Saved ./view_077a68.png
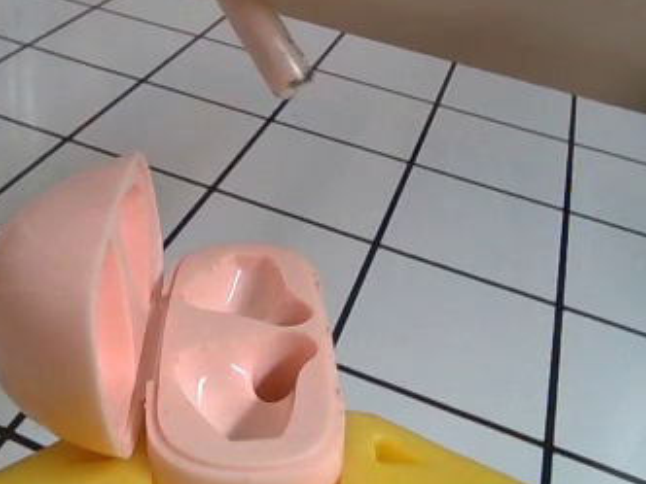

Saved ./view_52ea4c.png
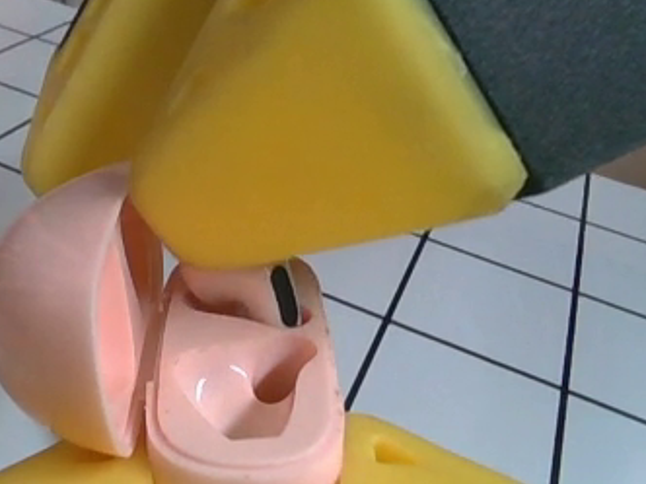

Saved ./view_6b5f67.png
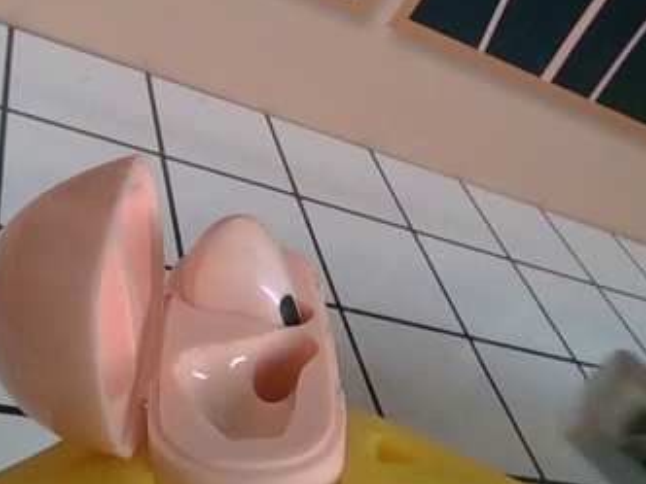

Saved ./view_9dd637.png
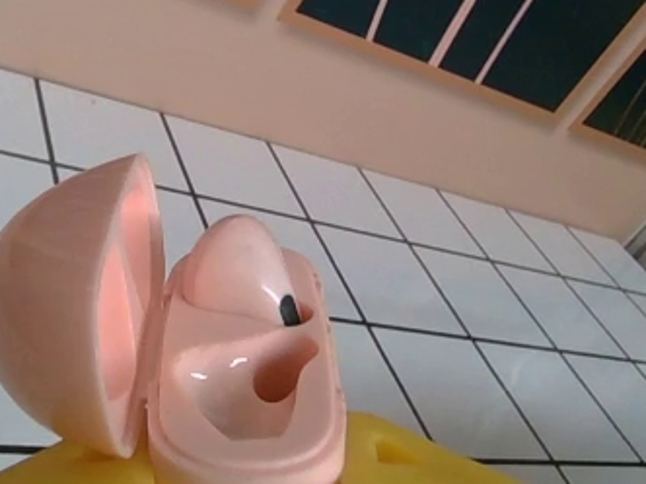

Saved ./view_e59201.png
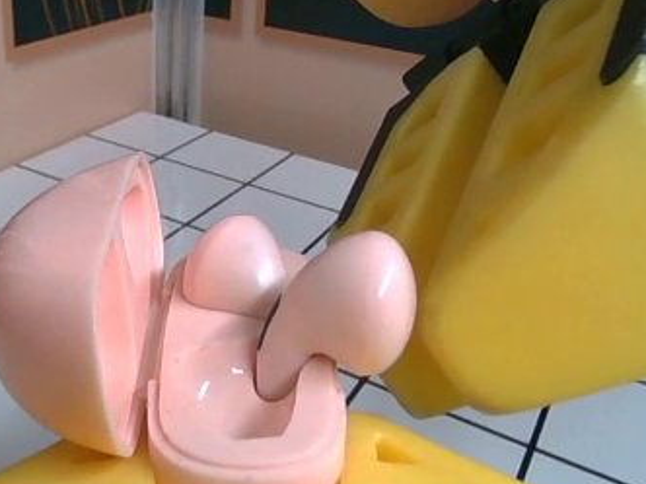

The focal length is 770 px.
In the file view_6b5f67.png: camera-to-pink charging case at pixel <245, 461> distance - 0.072 m
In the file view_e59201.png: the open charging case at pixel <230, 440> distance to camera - 0.079 m
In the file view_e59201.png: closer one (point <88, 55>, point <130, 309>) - Point <130, 309>
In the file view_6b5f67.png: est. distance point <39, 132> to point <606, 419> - 0.332 m
